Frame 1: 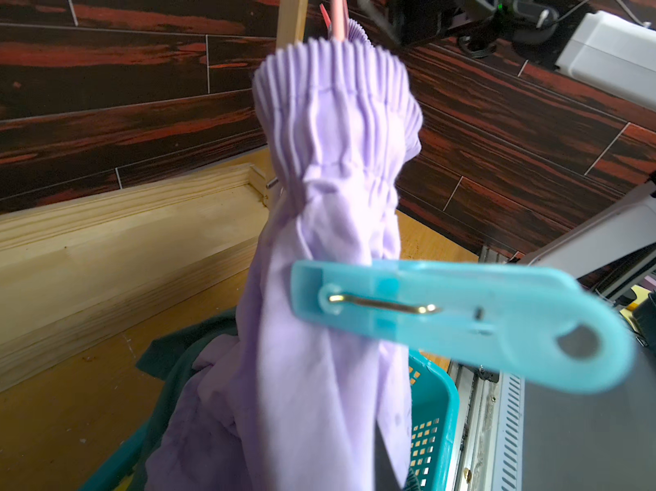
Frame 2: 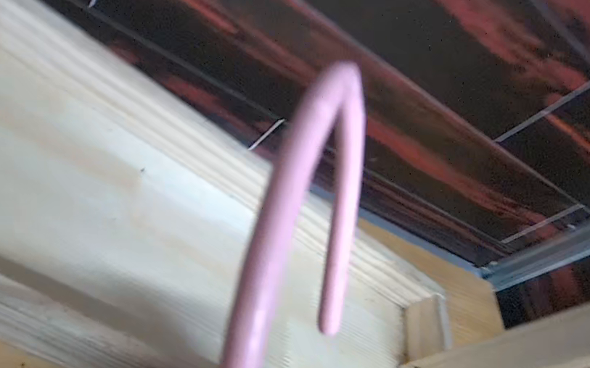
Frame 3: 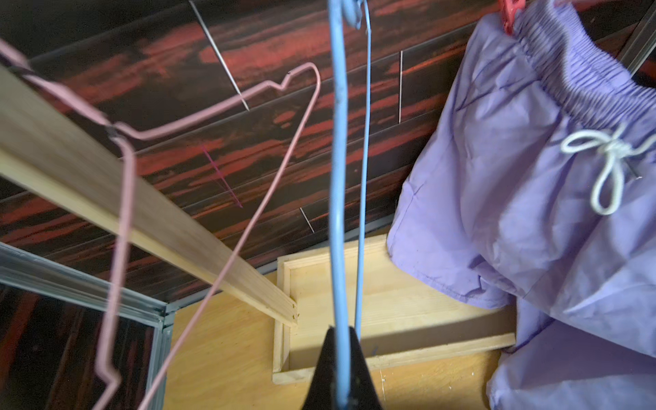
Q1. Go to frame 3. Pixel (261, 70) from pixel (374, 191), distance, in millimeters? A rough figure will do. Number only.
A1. 328

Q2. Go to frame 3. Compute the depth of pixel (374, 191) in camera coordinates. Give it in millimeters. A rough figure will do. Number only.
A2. 523

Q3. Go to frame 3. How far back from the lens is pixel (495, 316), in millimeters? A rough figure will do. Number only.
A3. 438

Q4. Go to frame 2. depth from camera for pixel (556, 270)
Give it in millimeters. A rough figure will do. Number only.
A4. 816

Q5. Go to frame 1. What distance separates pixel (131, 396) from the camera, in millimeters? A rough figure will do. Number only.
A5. 348

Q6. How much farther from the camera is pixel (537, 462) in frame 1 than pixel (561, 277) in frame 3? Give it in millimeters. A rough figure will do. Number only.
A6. 124

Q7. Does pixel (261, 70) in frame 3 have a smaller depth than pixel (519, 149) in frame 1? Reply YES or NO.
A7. YES

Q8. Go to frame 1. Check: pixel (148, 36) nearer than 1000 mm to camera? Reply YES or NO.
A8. YES

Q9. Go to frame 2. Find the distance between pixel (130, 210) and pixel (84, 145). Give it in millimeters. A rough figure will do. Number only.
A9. 65

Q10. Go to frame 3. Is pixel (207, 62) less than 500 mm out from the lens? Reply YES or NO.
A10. YES

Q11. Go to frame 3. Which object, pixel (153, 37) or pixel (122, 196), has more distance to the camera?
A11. pixel (153, 37)

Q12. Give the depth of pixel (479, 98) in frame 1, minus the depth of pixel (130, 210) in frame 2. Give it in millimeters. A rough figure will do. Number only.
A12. 216

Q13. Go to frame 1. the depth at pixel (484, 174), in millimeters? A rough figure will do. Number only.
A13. 675

